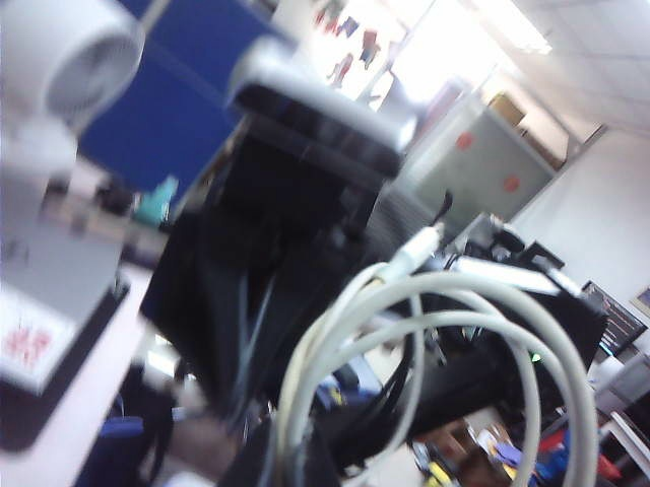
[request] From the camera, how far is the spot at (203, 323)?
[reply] 18.4 cm.
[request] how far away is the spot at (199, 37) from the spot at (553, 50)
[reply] 352.1 cm.
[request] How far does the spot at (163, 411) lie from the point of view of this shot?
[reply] 98.7 cm.
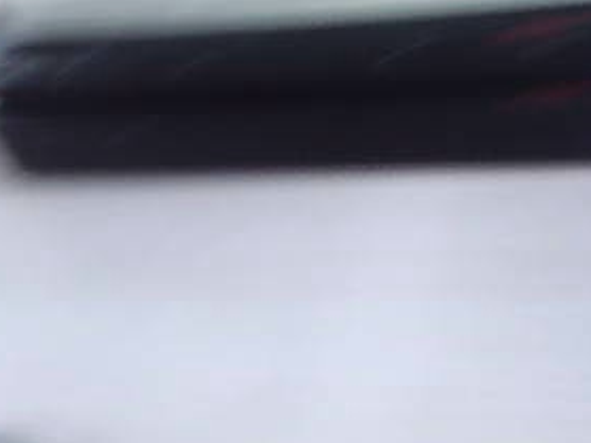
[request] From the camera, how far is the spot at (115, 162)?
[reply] 39.6 cm.
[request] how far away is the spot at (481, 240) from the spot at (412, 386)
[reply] 5.8 cm.
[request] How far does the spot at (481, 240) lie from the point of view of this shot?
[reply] 32.5 cm.
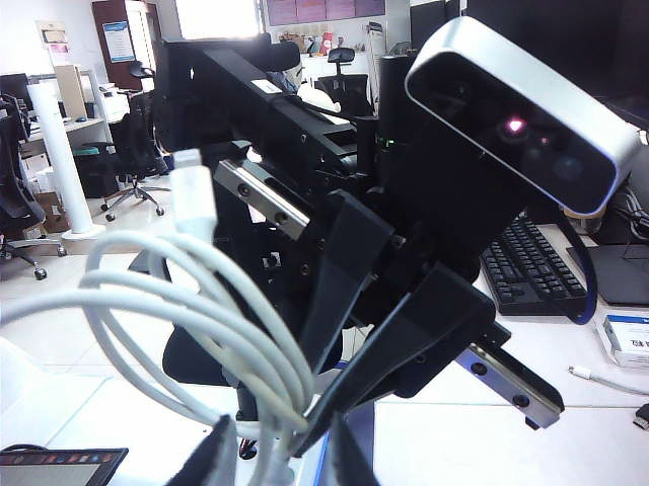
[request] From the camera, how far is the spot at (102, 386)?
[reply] 66.4 cm.
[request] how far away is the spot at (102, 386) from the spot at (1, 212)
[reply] 299.2 cm.
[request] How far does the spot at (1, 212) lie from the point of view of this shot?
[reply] 300.9 cm.
